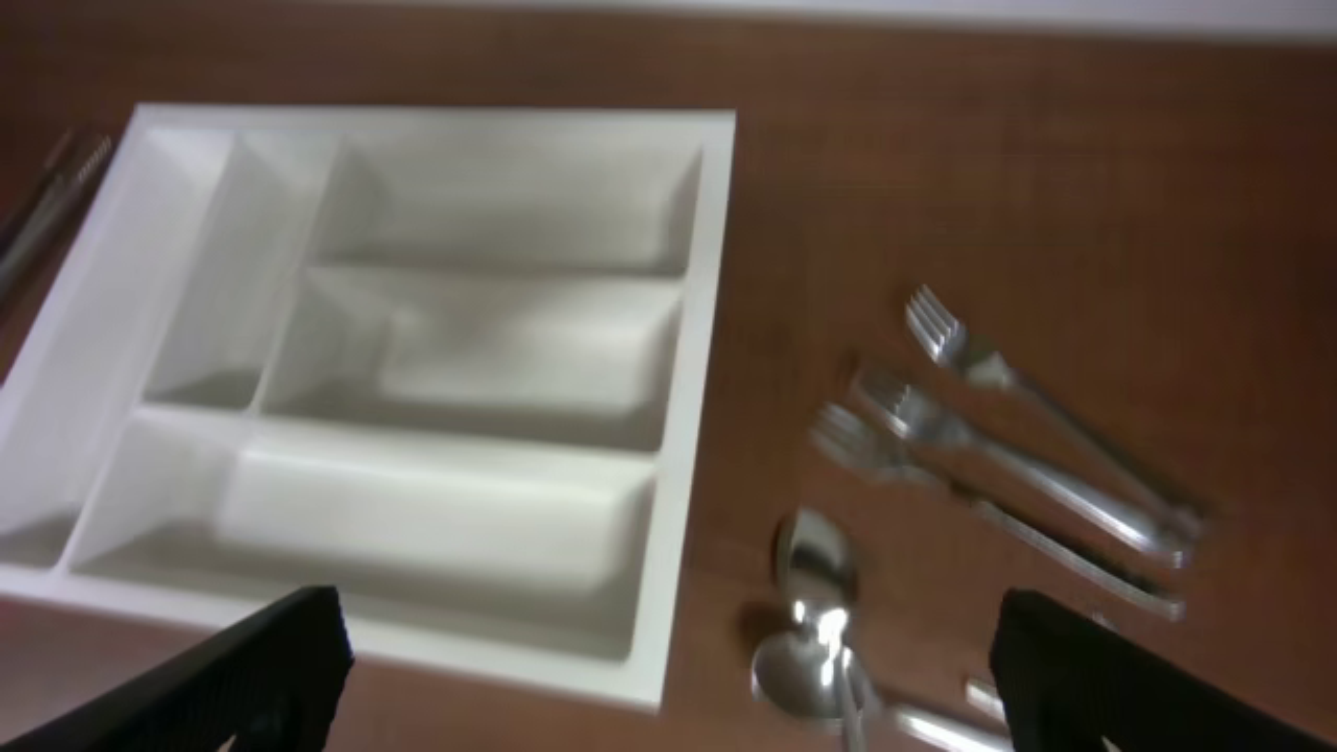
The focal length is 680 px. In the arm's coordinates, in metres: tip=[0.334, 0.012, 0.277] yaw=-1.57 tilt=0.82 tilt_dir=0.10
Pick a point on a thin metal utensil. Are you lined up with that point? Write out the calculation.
Thin metal utensil: at (957, 347)
Spot straight below the gripper: (720, 641)
Offset right in the picture: about 0.144 m
Offset up in the picture: about 0.164 m
Picture right, in the arm's axes = (cos(yaw), sin(yaw)) = (cos(-1.57), sin(-1.57)) = (0.001, -1.000)
Picture up, in the arm's axes = (-sin(yaw), cos(yaw)) = (1.000, 0.001)
Move = offset right * picture right + offset up * picture up = 0.144 * (0.001, -1.000) + 0.164 * (1.000, 0.001) = (0.164, -0.144) m
Target = tip + move = (0.334, 0.012) + (0.164, -0.144) = (0.498, -0.132) m
Length of the move = sqrt(0.164^2 + (-0.144)^2) = 0.218 m
Lined up (within 0.02 m)? 0.218 >= 0.02, so no
